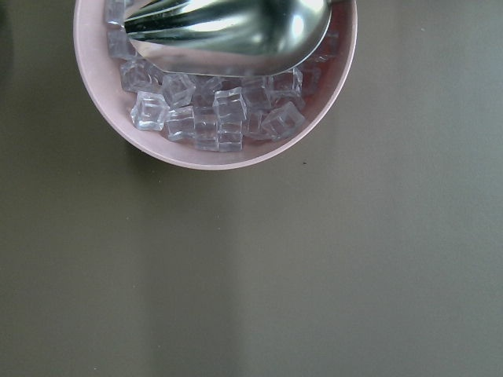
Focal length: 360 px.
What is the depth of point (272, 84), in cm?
27.8
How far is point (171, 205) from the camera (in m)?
0.356
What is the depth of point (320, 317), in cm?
35.2
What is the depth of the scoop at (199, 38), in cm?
26.2
